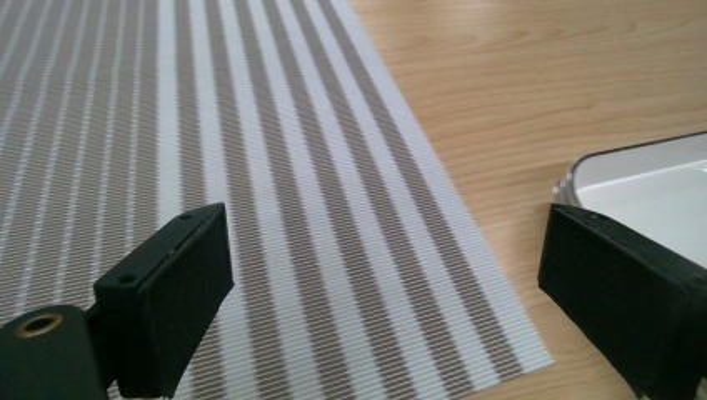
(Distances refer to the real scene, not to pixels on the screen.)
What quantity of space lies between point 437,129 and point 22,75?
251mm

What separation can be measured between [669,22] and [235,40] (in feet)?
1.340

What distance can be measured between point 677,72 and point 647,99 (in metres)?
0.063

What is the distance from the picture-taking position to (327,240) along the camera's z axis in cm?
16.7

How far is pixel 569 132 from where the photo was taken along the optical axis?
0.761 ft

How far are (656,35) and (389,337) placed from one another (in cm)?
38.5

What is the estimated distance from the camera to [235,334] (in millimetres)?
140

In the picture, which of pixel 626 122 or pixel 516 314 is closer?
pixel 516 314

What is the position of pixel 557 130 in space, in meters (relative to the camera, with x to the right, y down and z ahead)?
(0.133, -0.044, 0.232)

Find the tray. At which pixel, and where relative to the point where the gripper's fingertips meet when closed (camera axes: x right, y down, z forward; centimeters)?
(634, 167), offset (14.3, -2.4, 8.2)

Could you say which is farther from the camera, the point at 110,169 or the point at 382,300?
the point at 110,169

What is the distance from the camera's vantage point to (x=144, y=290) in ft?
0.197

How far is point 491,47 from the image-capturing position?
284 mm

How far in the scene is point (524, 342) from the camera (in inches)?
5.85

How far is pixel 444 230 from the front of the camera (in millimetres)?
177

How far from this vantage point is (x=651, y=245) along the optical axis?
0.238ft

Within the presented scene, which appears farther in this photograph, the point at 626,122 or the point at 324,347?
the point at 626,122

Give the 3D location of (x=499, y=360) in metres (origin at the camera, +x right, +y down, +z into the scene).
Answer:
(0.059, 0.065, 0.143)
